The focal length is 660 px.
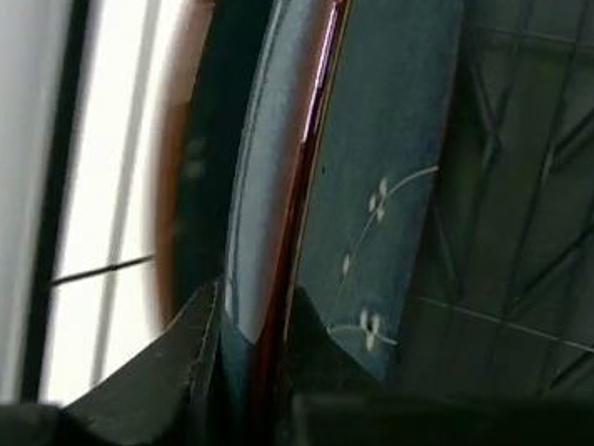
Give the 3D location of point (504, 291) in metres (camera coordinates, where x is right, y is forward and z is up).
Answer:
(0.109, 0.343, -0.036)

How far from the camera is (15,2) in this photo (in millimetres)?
454

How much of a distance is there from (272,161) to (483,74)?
0.259m

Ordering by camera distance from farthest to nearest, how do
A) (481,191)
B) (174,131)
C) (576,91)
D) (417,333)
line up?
(417,333)
(481,191)
(576,91)
(174,131)

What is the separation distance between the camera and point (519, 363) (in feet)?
1.138

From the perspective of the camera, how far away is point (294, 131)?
94mm

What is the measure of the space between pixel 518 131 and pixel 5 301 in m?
0.416

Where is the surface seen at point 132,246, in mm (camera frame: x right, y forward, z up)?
(-74, 295, -10)

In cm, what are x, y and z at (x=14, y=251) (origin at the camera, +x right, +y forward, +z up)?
(-22.6, 51.8, -2.3)

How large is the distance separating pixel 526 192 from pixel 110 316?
21.1 cm

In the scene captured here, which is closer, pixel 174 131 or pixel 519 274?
pixel 174 131

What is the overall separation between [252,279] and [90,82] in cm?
17.2

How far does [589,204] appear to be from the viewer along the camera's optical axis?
321 millimetres

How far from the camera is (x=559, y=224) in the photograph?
1.076 ft

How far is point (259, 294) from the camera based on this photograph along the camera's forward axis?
9.9 cm

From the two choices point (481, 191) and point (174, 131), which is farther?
point (481, 191)

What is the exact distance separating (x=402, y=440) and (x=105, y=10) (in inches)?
9.31

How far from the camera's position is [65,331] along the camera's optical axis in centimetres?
27.0

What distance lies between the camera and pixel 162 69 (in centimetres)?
27.9

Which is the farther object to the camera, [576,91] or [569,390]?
[569,390]

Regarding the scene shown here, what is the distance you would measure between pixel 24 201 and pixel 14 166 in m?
0.031

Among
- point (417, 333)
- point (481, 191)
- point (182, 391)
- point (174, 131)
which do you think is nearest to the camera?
point (182, 391)

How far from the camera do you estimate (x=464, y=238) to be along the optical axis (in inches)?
13.63
